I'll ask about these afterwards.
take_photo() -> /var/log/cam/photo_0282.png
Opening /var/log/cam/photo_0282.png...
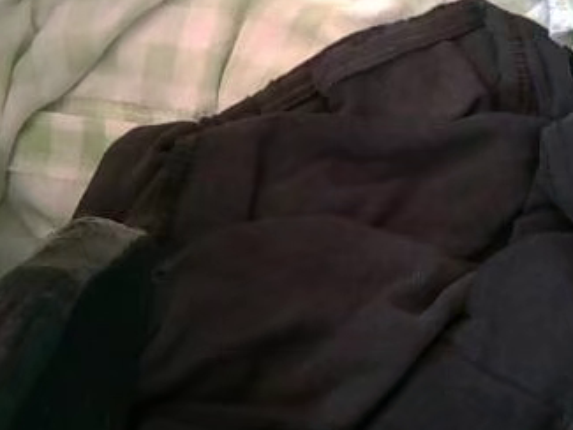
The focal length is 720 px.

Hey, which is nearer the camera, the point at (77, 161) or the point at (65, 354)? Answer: point at (65, 354)
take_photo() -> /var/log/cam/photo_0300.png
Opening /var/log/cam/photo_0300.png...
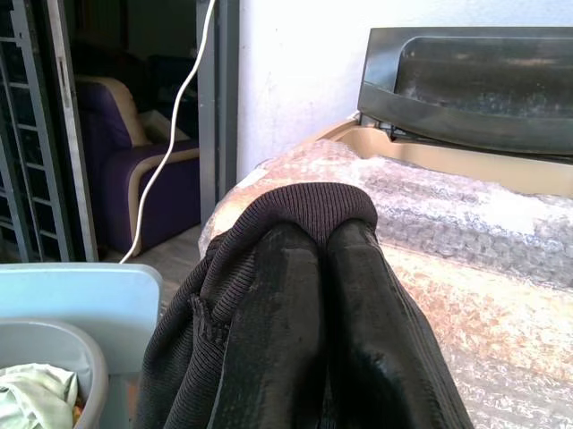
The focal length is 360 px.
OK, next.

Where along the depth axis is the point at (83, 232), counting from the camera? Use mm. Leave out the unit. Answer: 1450
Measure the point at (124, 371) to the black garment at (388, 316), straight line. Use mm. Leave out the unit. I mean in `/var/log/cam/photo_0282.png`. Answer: 110
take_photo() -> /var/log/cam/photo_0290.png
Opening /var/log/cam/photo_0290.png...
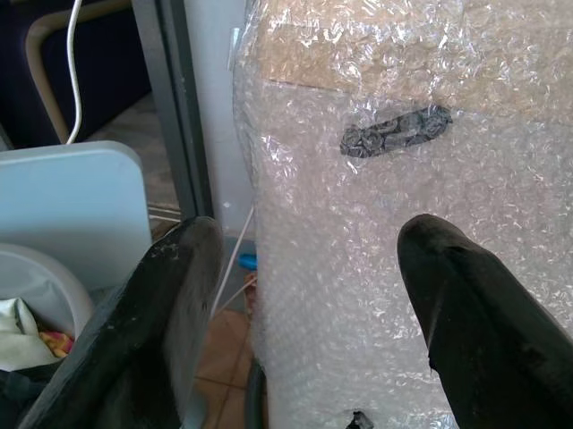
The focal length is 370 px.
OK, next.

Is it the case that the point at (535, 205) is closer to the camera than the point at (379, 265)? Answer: Yes.
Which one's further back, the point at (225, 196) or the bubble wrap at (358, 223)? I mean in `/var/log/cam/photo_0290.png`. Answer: point at (225, 196)
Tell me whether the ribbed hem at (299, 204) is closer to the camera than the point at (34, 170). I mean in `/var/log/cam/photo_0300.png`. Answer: Yes.
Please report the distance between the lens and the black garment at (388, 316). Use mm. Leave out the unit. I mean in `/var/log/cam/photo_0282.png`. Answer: 187
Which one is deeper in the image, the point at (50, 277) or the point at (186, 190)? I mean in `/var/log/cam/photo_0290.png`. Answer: point at (186, 190)
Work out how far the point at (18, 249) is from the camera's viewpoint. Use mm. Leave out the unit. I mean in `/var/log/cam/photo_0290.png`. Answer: 361
